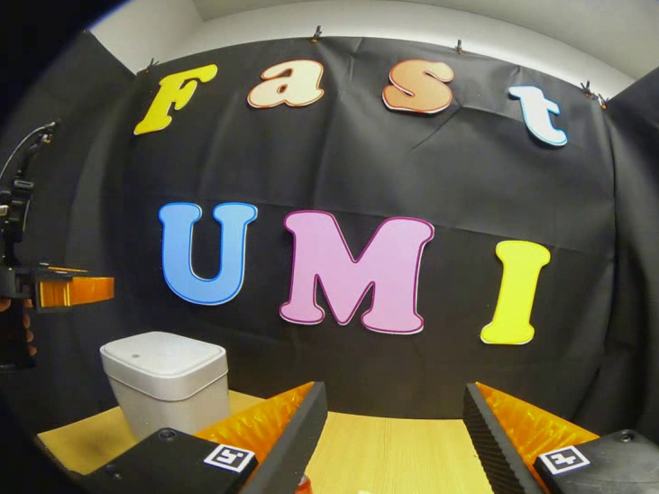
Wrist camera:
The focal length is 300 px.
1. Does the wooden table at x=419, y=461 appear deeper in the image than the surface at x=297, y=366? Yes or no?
no
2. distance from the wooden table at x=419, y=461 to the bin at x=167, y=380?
0.557 m
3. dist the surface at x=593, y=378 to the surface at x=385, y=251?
0.810 m
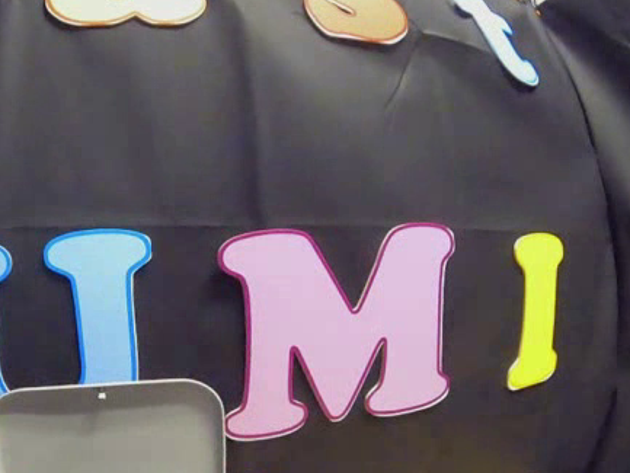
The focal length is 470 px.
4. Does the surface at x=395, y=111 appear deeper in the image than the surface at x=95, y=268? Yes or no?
yes
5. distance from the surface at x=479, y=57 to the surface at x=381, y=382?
0.660 m
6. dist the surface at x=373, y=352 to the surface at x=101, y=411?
0.411 m
